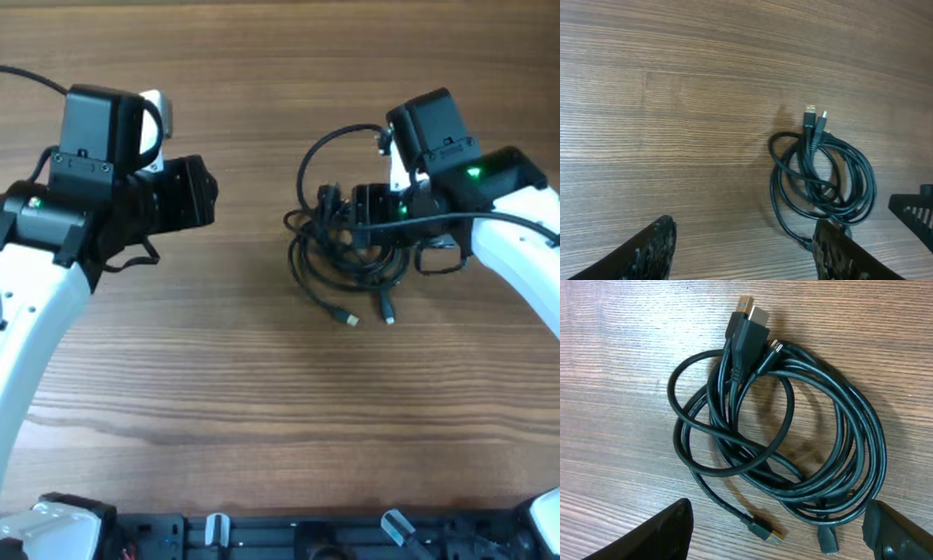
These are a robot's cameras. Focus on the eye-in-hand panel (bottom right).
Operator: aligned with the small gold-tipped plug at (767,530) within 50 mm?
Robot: No.
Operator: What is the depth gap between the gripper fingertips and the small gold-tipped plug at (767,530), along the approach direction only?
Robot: Still 8.6 cm.
